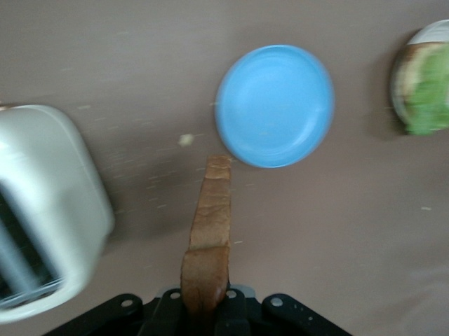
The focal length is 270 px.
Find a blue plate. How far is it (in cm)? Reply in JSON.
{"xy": [275, 106], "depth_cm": 46.2}
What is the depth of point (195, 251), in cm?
11.6
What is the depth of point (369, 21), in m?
0.47
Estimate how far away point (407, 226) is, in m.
0.63
